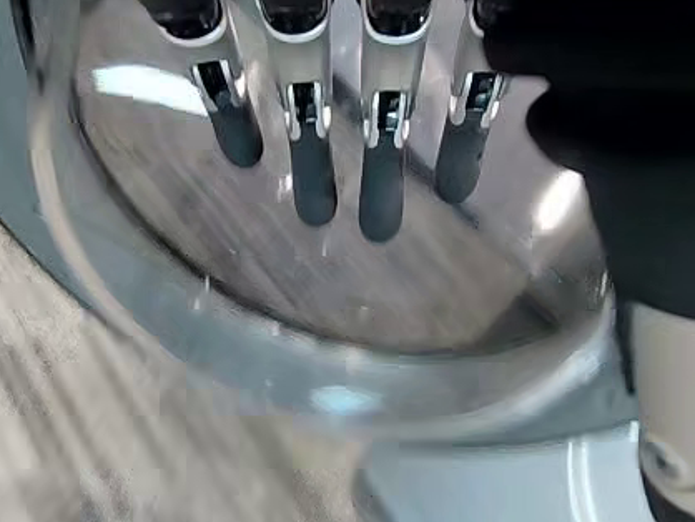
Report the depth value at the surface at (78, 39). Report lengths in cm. 18.7 cm
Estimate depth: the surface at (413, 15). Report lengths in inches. 4.2 in
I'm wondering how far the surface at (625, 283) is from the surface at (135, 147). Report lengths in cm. 20.5 cm
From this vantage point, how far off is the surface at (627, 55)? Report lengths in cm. 5.5 cm
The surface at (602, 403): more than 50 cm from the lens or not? no
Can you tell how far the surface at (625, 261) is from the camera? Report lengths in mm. 73 mm
